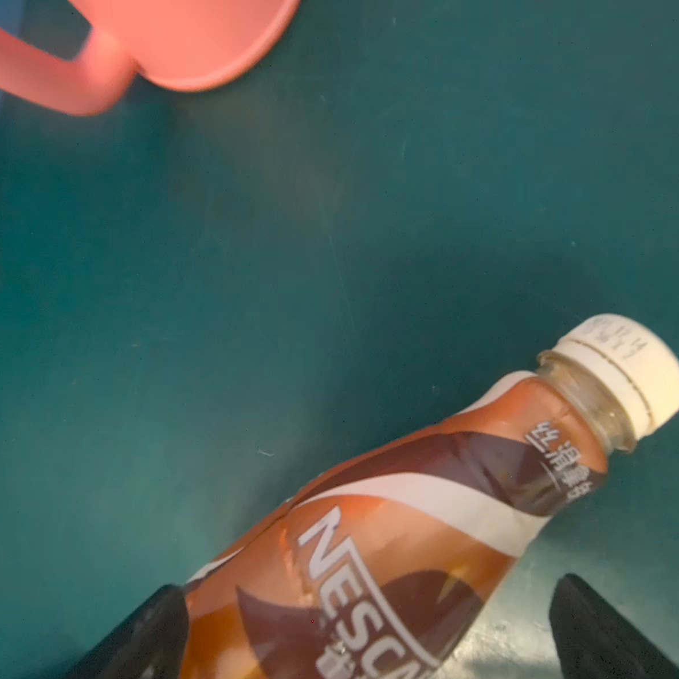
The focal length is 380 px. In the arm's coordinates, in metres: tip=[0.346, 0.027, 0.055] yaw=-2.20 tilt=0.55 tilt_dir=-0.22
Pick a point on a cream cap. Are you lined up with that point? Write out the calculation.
Cream cap: pixel (631, 369)
Going straight down, the gripper lands at: (361, 586)
Error right in the image: about 0.062 m
Error up in the image: about 0.050 m
Image right, in the arm's axes = (cos(yaw), sin(yaw)) = (cos(-2.20), sin(-2.20)) = (-0.589, -0.808)
Image up, in the arm's axes = (-sin(yaw), cos(yaw)) = (0.808, -0.589)
Move = error right * image right + error up * image up = 0.062 * (-0.589, -0.808) + 0.050 * (0.808, -0.589) = (0.004, -0.080) m
Target = tip + move = (0.346, 0.027) + (0.004, -0.080) = (0.350, -0.053) m
Length of the move = sqrt(0.004^2 + (-0.080)^2) = 0.080 m
Lined up (within 0.02 m)? 0.080 >= 0.02, so no
